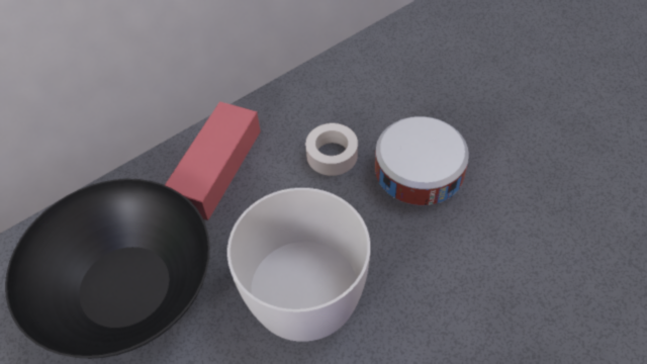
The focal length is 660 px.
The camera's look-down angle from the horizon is 54°.
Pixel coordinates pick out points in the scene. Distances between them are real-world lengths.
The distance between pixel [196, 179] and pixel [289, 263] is 11.6 centimeters.
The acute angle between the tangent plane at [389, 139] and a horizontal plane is 1°.
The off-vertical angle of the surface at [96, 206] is 40°.
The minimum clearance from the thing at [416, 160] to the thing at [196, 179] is 12.3 centimeters.
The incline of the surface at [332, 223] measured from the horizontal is 83°.
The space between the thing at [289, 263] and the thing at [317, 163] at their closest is 7.4 centimeters.
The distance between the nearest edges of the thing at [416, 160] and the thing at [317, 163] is 1.9 centimeters.
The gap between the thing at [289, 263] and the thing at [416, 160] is 7.1 centimeters.
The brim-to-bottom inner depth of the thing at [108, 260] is 4.5 centimeters.
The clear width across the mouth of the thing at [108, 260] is 16.1 centimeters.
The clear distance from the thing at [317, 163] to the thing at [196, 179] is 5.5 centimeters.
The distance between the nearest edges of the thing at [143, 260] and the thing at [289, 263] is 2.1 centimeters.
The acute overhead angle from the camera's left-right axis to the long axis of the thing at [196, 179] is 68°.
